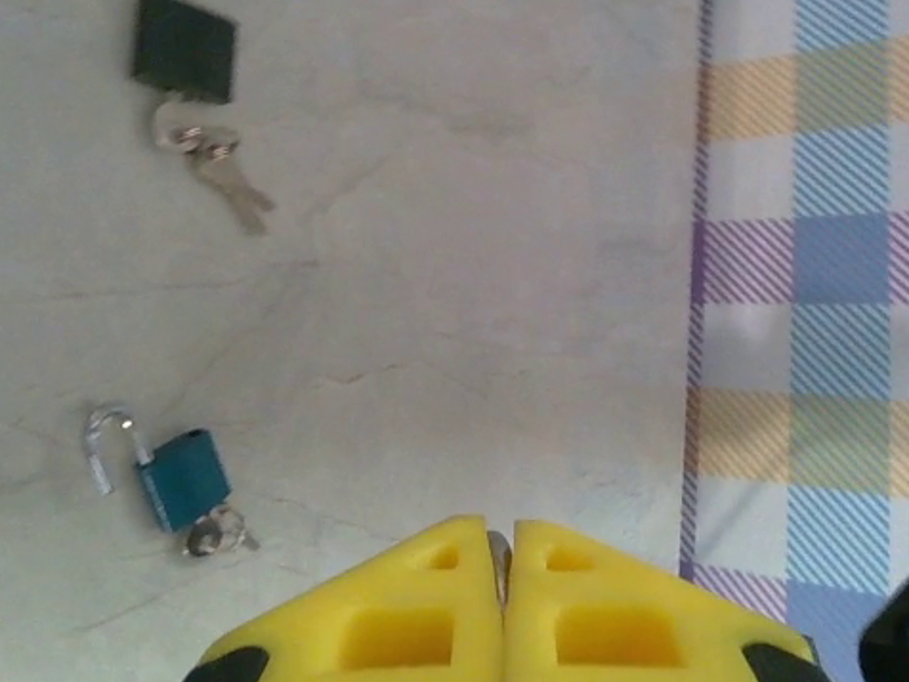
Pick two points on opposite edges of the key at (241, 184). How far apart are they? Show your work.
Physical size ≈ 3.5 cm
Endpoints: (203, 141), (265, 211)
Size in the image = √((265 - 203)² + (211 - 141)²) = 94 px
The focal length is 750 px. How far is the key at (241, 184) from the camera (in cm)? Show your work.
Depth = focal length × physical size / size in the image = 750 × 3.5 / 94 = 27.9 cm
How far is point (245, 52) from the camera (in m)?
0.273
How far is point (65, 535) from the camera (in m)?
0.216
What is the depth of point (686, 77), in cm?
70.8
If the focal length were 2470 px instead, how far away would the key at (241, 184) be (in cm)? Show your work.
Depth = focal length × physical size / size in the image = 2470 × 3.5 / 94 = 92.0 cm
